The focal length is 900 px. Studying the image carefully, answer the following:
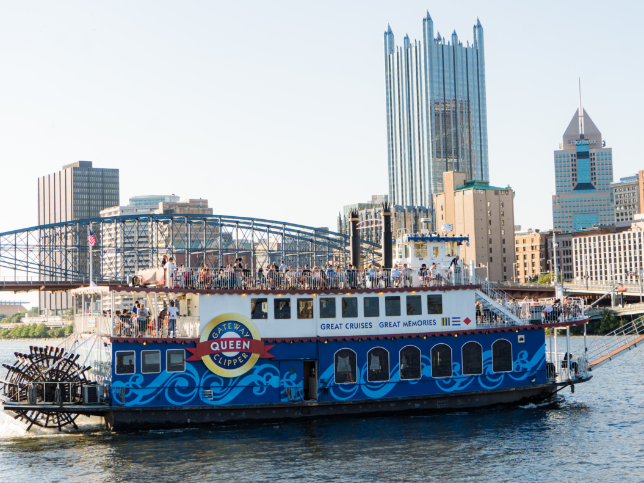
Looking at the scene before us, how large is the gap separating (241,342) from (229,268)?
9.80ft

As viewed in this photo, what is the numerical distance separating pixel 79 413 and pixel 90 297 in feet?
20.4

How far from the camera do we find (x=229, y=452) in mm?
30677

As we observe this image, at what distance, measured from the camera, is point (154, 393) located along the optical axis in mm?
33243

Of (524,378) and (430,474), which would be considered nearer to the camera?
(430,474)

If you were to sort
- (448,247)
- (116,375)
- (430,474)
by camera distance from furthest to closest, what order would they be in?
(448,247) → (116,375) → (430,474)

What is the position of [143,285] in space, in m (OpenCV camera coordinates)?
(-6.97, 1.72, 35.15)

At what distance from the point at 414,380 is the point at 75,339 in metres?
14.4

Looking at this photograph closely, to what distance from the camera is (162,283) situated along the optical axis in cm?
3478

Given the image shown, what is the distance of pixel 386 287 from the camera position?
36.1 meters

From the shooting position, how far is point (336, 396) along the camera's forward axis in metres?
35.0

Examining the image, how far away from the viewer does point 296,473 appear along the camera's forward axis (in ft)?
91.7

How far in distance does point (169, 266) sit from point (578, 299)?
18.8m

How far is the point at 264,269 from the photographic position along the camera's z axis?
35.9 metres

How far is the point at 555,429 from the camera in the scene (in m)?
34.8

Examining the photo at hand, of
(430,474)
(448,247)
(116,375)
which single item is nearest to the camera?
(430,474)

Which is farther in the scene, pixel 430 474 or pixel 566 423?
pixel 566 423

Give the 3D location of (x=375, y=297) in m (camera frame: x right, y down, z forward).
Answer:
(2.18, 2.25, 36.17)

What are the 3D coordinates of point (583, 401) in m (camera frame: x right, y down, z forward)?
(12.60, 7.72, 42.81)

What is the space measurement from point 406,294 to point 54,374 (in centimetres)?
1399

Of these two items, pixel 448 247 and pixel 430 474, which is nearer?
pixel 430 474

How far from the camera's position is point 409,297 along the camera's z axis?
3653cm

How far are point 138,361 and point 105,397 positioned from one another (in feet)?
6.00
